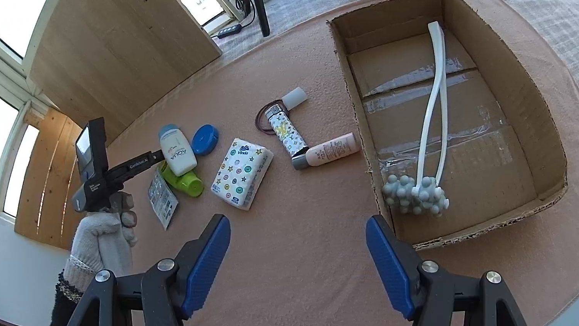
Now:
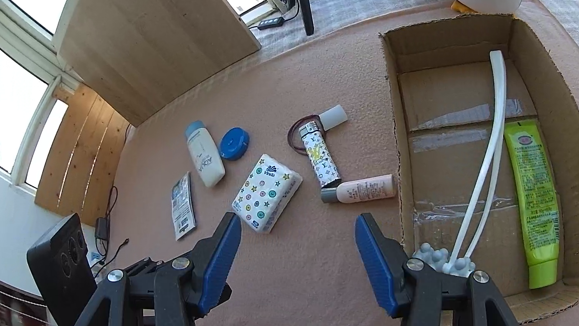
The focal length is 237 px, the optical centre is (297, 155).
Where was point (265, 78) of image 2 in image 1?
[229, 78]
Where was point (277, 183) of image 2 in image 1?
[251, 159]
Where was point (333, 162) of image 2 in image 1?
[299, 134]
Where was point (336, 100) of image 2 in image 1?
[295, 85]
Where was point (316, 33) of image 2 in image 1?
[272, 34]
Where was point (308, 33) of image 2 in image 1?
[265, 35]
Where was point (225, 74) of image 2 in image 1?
[191, 81]
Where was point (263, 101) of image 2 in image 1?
[229, 97]
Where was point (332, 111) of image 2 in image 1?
[293, 93]
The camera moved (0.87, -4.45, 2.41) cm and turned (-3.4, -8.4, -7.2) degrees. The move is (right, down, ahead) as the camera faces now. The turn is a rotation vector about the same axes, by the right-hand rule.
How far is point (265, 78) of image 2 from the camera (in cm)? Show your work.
In image 1: (229, 78)
Lens distortion: too large to triangulate
Depth by eye ≈ 37.5 cm
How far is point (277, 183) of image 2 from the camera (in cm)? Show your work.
In image 1: (251, 159)
Lens distortion: small
Without the rotation = (251, 159) rotated by (3.4, 8.4, 7.2) degrees = (287, 141)
Disparity in y = 141 - 183 = -42 px
Pixels from centre = 141 - 155 = -14 px
Depth = (focal length · move down - pixels from centre · move ahead) / disparity = (237 · (-4.45) - (-14) · 2.41) / (-42) = (-1054.65 - (-33.74)) / (-42) = -1020.91 / (-42) = 24.3 cm
